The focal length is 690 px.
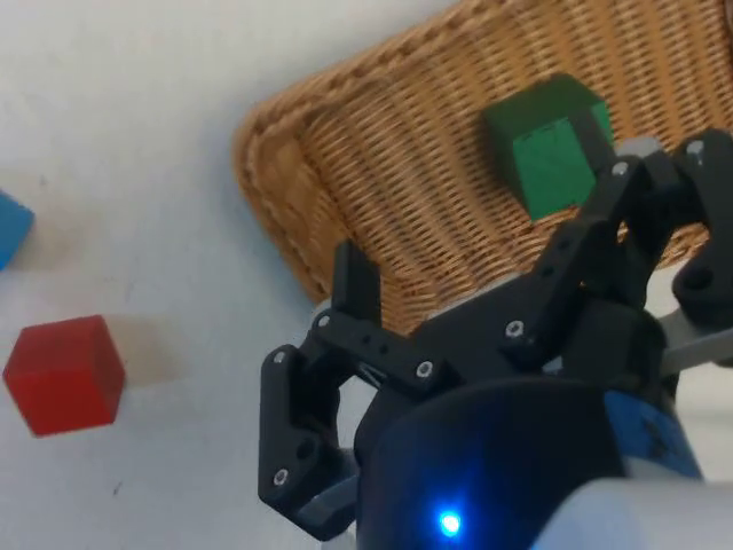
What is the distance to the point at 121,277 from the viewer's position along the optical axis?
0.427 metres

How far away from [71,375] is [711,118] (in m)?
0.399

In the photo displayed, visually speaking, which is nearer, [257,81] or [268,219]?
[268,219]

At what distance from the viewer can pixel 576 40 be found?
1.234 ft

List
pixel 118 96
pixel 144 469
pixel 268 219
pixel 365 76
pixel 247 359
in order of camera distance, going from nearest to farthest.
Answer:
pixel 365 76
pixel 268 219
pixel 118 96
pixel 247 359
pixel 144 469

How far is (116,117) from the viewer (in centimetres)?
37.5

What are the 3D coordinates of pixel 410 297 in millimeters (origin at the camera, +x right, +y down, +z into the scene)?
(26, 6, 441)

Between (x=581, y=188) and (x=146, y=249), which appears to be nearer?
(x=581, y=188)

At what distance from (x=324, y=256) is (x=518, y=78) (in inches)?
5.63

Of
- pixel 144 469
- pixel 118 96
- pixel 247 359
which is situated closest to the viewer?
pixel 118 96

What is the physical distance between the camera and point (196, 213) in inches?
16.17

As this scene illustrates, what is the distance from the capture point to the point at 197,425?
1.634 ft

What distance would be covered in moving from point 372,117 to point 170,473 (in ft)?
1.014

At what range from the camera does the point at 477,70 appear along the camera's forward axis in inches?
14.80

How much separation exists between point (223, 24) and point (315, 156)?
81mm

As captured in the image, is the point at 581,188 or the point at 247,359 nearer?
the point at 581,188

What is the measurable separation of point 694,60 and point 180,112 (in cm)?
28.5

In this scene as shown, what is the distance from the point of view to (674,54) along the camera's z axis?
0.387m

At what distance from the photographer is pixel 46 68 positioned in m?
0.357

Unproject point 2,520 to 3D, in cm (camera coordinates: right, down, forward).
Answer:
(-27.2, 17.4, 52.2)

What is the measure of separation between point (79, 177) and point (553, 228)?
28.1 cm

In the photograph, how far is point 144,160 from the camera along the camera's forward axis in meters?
0.390

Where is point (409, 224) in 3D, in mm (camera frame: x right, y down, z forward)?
(24, -38, 416)
